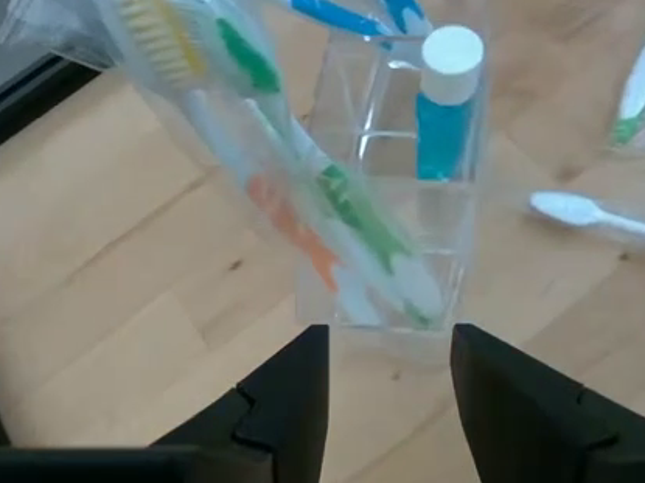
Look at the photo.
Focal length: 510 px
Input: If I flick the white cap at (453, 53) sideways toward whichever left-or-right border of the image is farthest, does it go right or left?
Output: left
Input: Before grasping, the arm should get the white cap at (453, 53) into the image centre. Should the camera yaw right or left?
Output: right
